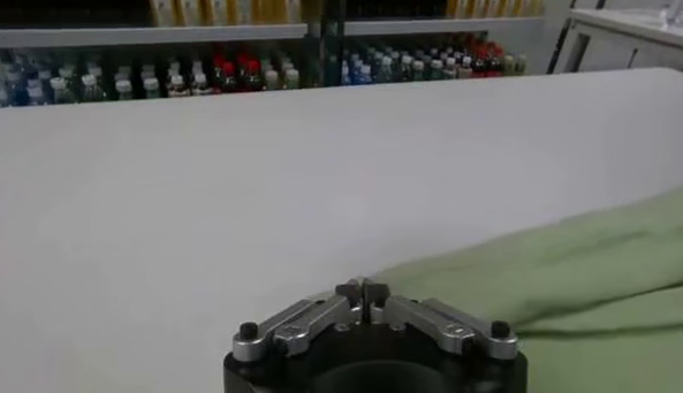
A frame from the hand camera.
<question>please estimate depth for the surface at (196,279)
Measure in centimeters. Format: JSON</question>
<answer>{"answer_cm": 25.8}</answer>
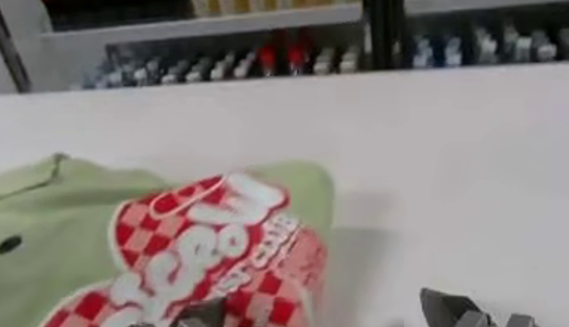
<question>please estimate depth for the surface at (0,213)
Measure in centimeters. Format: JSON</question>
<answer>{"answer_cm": 36.4}</answer>
